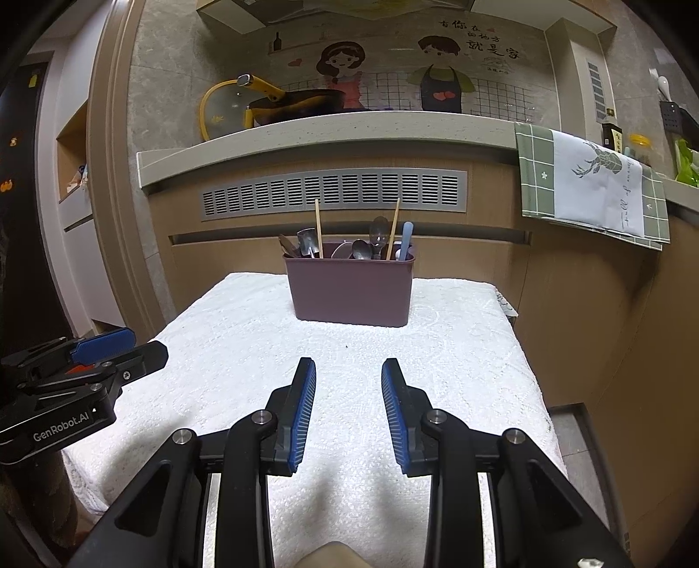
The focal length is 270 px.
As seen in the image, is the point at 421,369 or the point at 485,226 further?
the point at 485,226

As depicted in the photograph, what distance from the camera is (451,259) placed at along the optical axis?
504 mm

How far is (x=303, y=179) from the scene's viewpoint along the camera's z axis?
19.25 inches

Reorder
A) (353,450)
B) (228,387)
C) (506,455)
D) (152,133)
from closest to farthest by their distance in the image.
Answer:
(506,455) → (353,450) → (228,387) → (152,133)

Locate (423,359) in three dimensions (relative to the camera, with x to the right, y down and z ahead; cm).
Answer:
(9.5, 7.9, 32.3)

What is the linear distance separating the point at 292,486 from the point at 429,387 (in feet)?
0.586

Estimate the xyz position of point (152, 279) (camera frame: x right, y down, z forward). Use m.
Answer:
(-0.556, -0.050, 0.616)

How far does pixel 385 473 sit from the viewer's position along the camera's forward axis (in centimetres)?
19.3

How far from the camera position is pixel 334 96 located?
622 millimetres

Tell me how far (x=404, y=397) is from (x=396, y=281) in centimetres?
27.2

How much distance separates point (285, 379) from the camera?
1.001 feet

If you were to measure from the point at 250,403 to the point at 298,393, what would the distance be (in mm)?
216

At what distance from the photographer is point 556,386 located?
58.9cm

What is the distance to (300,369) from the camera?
4.30 inches

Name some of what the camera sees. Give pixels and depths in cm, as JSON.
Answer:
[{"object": "bin", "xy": [352, 289], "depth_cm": 37.7}]

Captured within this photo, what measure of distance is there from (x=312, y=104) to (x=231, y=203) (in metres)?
0.371

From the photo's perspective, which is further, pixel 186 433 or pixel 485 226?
pixel 485 226

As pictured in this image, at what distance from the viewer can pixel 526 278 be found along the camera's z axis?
1.585 ft
